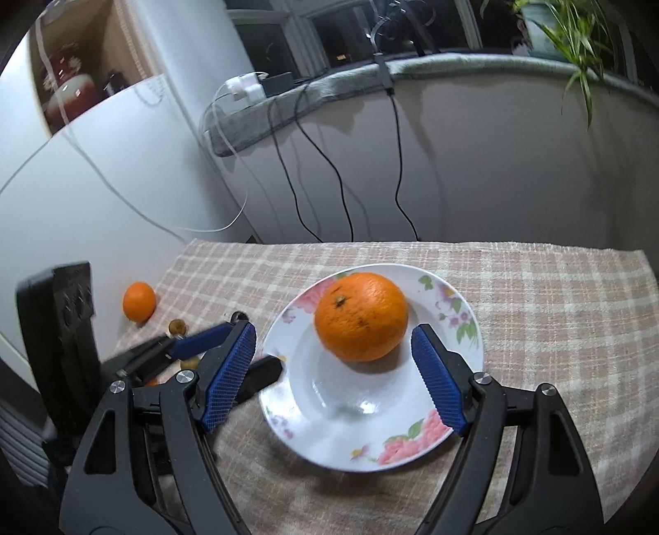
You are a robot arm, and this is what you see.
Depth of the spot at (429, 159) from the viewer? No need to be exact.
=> 15 in.
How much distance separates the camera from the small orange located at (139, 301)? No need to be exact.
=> 13 in.
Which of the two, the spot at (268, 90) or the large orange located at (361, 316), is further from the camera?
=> The spot at (268, 90).
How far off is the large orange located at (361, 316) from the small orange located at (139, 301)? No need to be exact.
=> 15 in.
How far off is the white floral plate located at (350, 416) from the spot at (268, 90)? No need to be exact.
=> 20 in.
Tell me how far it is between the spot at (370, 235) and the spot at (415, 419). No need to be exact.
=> 17 in.
